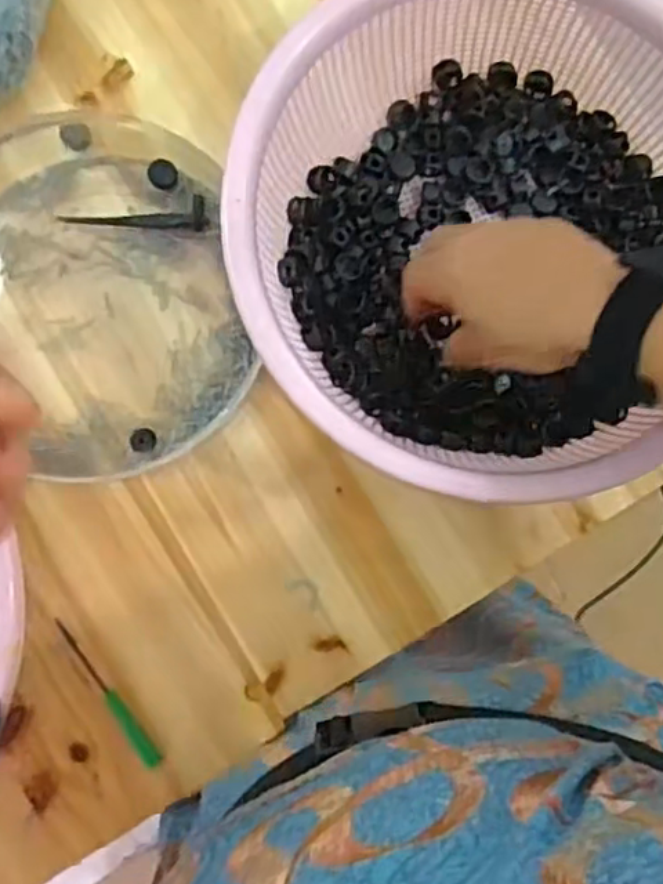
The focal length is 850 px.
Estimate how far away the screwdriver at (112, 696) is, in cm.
48.5
